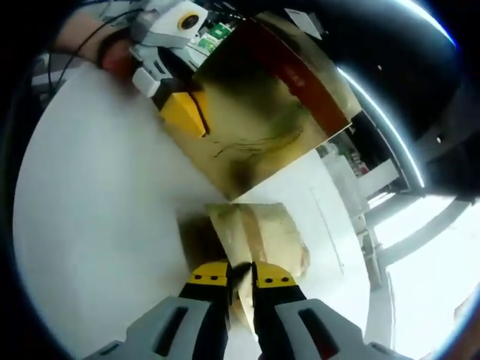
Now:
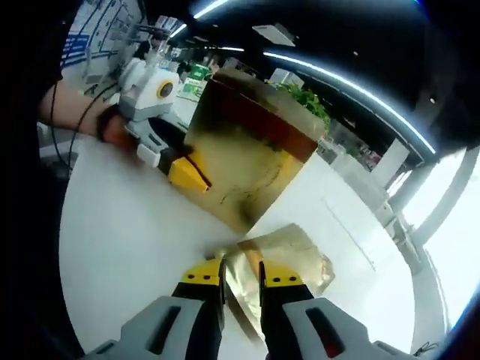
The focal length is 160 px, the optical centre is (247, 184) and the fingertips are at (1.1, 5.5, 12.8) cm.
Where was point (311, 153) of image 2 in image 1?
[339, 130]
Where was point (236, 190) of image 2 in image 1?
[240, 144]
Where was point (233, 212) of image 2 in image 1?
[225, 171]
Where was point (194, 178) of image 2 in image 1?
[193, 118]
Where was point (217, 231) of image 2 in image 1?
[201, 188]
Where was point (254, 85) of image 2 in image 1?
[300, 39]
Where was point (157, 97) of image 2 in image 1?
[176, 26]
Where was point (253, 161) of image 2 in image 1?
[270, 118]
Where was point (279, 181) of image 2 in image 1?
[294, 147]
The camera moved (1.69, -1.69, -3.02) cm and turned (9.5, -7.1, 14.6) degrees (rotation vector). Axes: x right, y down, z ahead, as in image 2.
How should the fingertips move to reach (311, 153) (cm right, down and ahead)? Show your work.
Match in image 1: (339, 130)
Lens distortion: too large to triangulate
Depth by eye ≈ 13.8 cm
Right of the camera ≈ 5.9 cm
Down from the camera ≈ -2.9 cm
Offset = (right, down, depth) − fingertips = (5.9, -2.9, 13.8) − (1.1, 5.5, 12.8) = (4.8, -8.4, 1.0) cm
Between the fingers? no
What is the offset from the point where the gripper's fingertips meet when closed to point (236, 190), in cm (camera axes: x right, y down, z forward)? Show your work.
Match in image 1: (240, 144)
Lens distortion: small
Without the rotation = (240, 144) rotated by (-9.5, 7.1, -14.6) degrees = (253, 172)
Parallax in y = 172 − 190 = -18 px
Pixels from centre = 172 − 184 = -12 px
Depth = (focal length × move down − pixels from centre × move ahead) / parallax = (160 × (-1.69) − (-12) × (-3.02)) / (-18) = (-270.4 − 36.24) / (-18) = -306.64 / (-18) = 17.0 cm
Right of the camera = (x − centre x) × depth / focal length = (236 − 247) × 17.0 / 160 = -1.2 cm
Down from the camera = (y − centre y) × depth / focal length = (190 − 184) × 17.0 / 160 = 0.6 cm
Offset = (right, down, depth) − fingertips = (-1.2, 0.6, 17.0) − (1.1, 5.5, 12.8) = (-2.3, -4.9, 4.2) cm
Between the fingers? no
